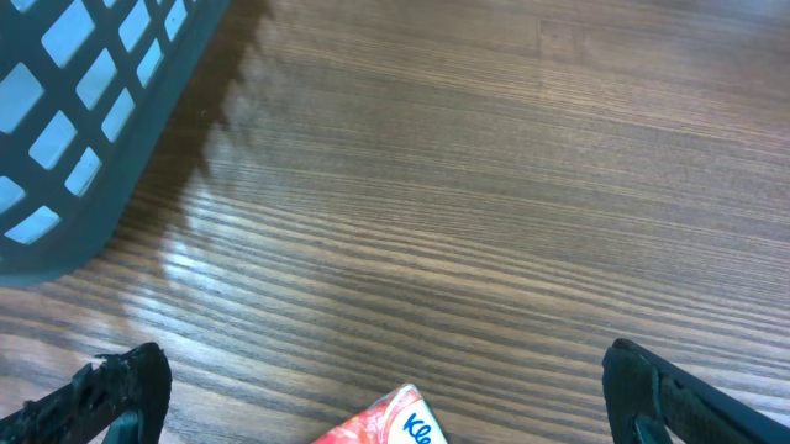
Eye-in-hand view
Give the depth of the packet at 396,421 relative to the camera. In centimeters, please. A rough figure will do. Number only.
Answer:
16
image from the wrist: is it up or down to get on the packet at 396,421
Answer:
down
